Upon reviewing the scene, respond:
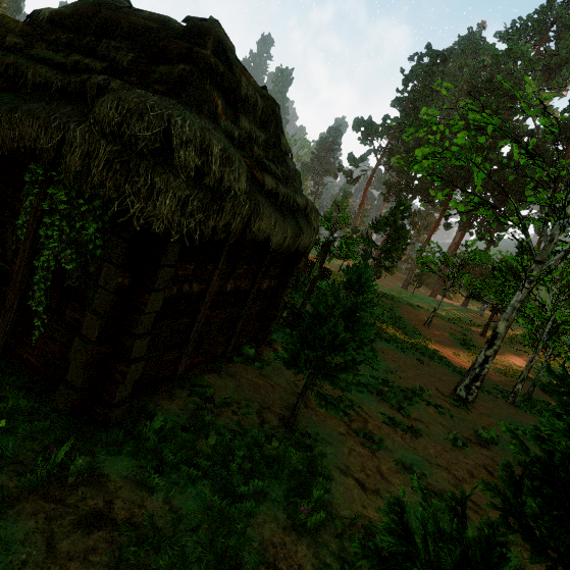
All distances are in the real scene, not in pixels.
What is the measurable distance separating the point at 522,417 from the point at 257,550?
13805 mm

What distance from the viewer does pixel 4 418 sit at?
4445 millimetres

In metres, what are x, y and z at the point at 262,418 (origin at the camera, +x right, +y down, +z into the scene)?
(-0.45, 2.75, 6.77)

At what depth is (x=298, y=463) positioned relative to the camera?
567cm

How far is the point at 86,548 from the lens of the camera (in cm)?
342

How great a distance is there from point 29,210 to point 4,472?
3646mm

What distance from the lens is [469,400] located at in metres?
12.7

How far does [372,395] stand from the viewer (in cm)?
1077

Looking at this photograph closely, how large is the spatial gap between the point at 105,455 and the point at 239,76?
269 inches

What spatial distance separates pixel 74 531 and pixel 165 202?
12.2 ft

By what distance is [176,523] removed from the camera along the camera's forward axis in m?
3.97

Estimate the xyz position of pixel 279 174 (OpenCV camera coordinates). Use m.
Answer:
(-0.10, -2.36, 6.98)

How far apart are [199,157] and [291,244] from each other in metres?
3.59

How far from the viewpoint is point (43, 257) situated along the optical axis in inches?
196

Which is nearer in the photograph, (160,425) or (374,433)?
(160,425)

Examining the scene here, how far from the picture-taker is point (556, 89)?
172 ft

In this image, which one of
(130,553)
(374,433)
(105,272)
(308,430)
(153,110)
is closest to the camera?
(130,553)

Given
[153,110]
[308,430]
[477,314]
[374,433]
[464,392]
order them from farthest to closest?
[477,314] > [464,392] > [374,433] > [308,430] > [153,110]

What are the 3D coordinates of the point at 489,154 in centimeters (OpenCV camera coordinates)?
(2604, -1657, 4044)

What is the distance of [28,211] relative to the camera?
5.26 metres

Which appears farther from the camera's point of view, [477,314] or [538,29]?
[538,29]

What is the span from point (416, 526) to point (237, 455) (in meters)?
3.34

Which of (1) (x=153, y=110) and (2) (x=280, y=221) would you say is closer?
(1) (x=153, y=110)
